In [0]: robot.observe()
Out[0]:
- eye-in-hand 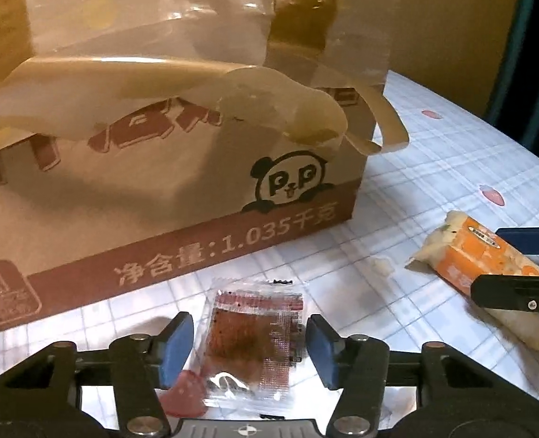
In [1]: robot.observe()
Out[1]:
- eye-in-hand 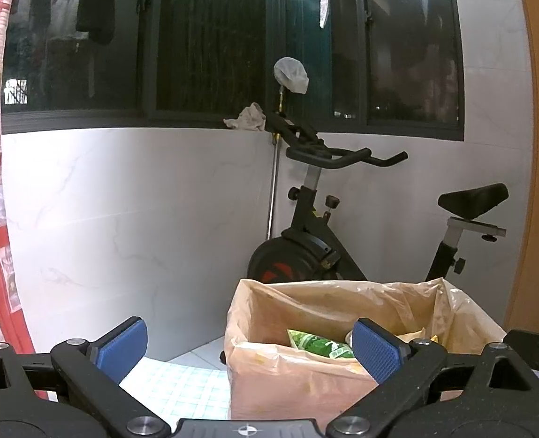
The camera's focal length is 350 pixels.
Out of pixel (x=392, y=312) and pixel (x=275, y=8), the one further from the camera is pixel (x=275, y=8).
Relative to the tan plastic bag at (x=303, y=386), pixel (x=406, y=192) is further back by 107.1 cm.
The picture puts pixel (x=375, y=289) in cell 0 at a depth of 16.6 cm.
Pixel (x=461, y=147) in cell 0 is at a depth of 29.9 cm.
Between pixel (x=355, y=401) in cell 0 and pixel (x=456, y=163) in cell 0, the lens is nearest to pixel (x=355, y=401) in cell 0.
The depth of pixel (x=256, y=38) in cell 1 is 175.4 cm.
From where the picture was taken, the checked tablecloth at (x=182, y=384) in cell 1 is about 56.4 cm away.
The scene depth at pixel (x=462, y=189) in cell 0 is 24.2 cm.
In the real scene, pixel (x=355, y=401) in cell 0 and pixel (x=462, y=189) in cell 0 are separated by 22.8 cm, point to point.
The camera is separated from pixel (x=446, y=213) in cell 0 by 21.7 cm.
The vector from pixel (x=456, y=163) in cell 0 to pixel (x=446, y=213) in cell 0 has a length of 8.3 cm.
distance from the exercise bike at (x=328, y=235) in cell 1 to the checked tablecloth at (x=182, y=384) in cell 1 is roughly 88.3 cm
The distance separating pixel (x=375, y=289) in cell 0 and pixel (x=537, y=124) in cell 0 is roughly 59.6 cm.
